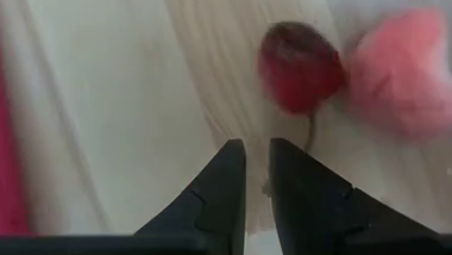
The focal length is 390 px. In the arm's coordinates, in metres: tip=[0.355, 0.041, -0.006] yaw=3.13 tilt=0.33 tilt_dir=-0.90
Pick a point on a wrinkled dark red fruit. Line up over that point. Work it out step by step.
Wrinkled dark red fruit: pixel (302, 73)
Spot straight below the gripper: (259, 147)
Error right in the picture ≈ 0.013 m
Error up in the picture ≈ 0.023 m
Picture right, in the arm's axes = (cos(yaw), sin(yaw)) = (cos(3.13), sin(3.13)) = (-1.000, 0.012)
Picture up, in the arm's axes = (-sin(yaw), cos(yaw)) = (-0.012, -1.000)
Move = error right × picture right + error up × picture up = 0.013 × (-1.000, 0.012) + 0.023 × (-0.012, -1.000) = (-0.013, -0.023) m
Goal = tip + move = (0.355, 0.041) + (-0.013, -0.023) = (0.342, 0.018) m
Length of the move = √((-0.013)² + (-0.023)²) = 0.026 m
Lined up before moving (within 0.02 m)? 0.026 ≥ 0.02, so no
